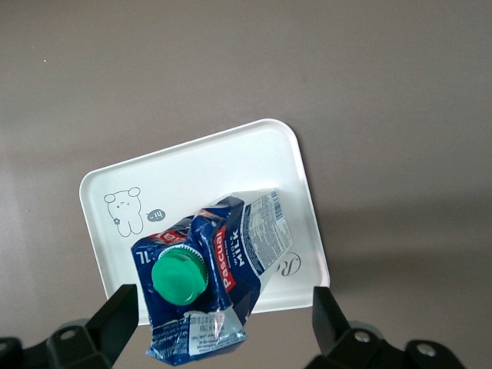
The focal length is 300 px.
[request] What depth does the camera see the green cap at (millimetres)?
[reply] 165 mm
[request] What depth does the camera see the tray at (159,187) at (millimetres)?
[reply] 390 mm
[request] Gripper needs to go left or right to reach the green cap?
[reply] Left
